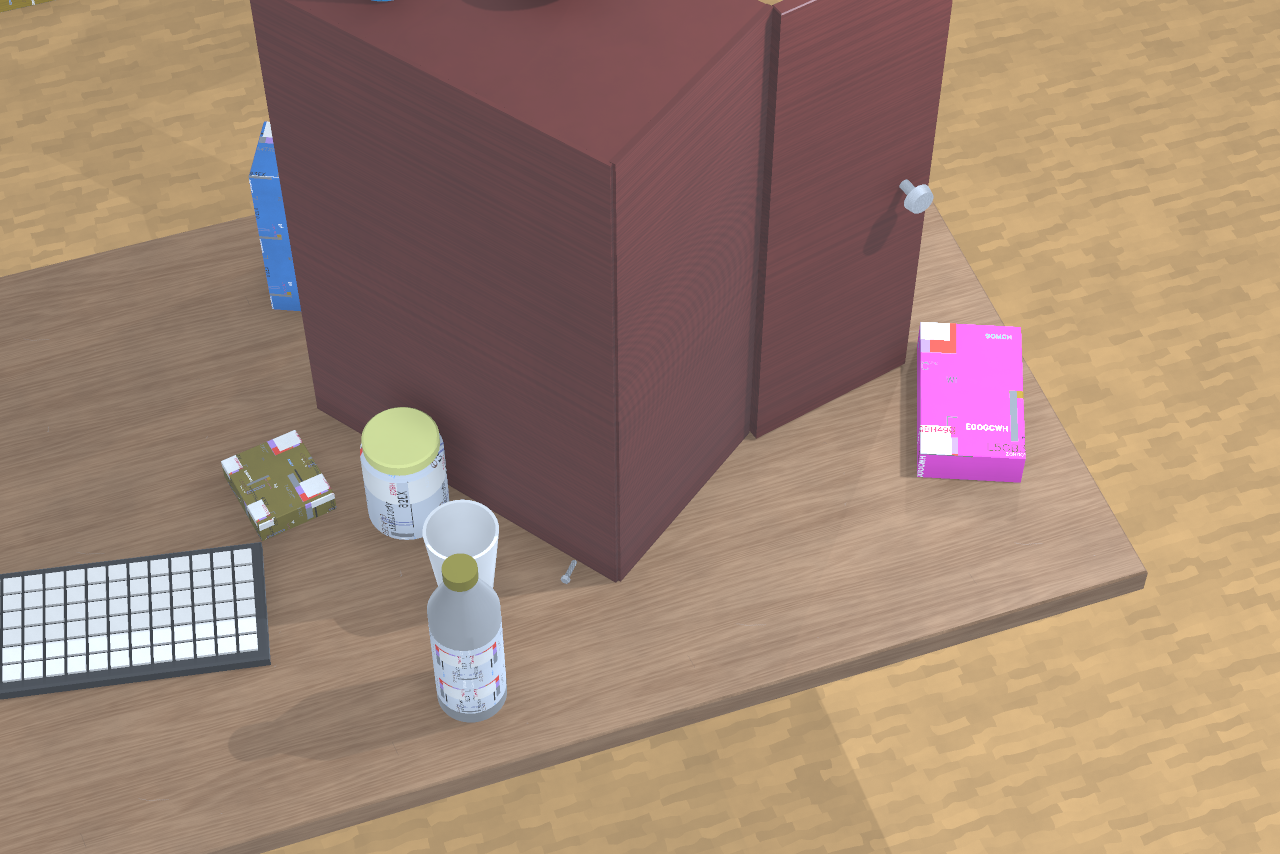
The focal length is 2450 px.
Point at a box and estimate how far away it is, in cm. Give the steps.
Location: (970, 402)
Edge pixels: (917, 402), (1023, 402)
Apparent size = 1023 - 917 = 106 px
True size: about 10.1 cm
Depth = focal length * true size / apparent size = 2450 * 10.1 / 106 = 233.4 cm
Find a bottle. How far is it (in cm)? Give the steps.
Location: (467, 642)
Edge pixels: (430, 641), (502, 634)
Apparent size = sqrt((502 - 430)^2 + (641 - 634)^2) = 72 px
True size: about 6.2 cm
Depth = focal length * true size / apparent size = 2450 * 6.2 / 72 = 211.0 cm
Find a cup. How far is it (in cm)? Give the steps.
Location: (462, 536)
Edge pixels: (424, 541), (497, 544)
Apparent size = sqrt((497 - 424)^2 + (544 - 541)^2) = 73 px
True size: about 6.6 cm
Depth = focal length * true size / apparent size = 2450 * 6.6 / 73 = 221.5 cm
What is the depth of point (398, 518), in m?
2.251
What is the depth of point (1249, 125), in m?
3.559
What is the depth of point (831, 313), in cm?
227.4
